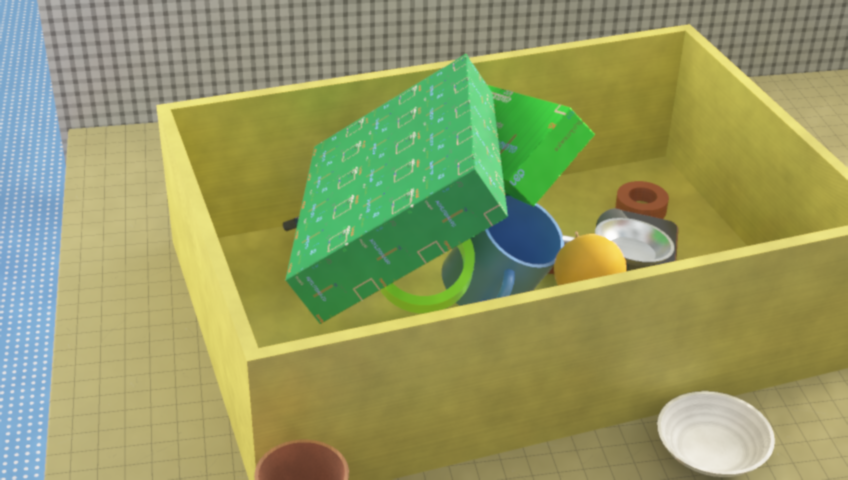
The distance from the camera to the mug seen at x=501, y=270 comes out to 1.19 metres.
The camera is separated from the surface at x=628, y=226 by 1.28 metres.
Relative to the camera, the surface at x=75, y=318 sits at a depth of 1.28 metres.
